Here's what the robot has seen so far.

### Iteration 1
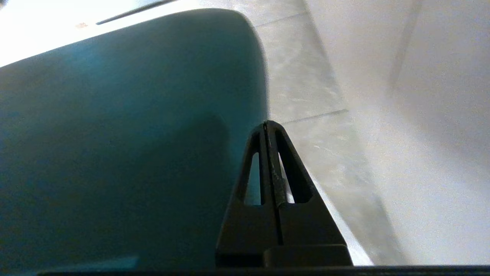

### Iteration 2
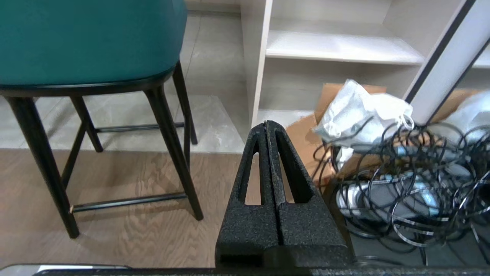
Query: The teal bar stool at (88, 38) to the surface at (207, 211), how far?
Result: 66.1 cm
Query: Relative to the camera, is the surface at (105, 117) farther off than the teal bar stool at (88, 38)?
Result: Yes
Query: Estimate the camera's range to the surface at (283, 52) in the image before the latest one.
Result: 111.6 cm
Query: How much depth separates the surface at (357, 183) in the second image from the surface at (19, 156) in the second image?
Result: 35.5 cm
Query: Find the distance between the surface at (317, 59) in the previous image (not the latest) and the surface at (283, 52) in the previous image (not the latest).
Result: 16.2 cm
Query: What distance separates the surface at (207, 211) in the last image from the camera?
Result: 88.0 cm
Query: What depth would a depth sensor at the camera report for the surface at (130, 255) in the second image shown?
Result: 75.8 cm
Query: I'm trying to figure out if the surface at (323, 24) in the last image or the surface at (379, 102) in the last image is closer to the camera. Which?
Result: The surface at (379, 102) in the last image
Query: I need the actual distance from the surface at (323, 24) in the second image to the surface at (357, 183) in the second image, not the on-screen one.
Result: 69.3 cm
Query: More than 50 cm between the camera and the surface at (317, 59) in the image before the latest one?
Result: Yes
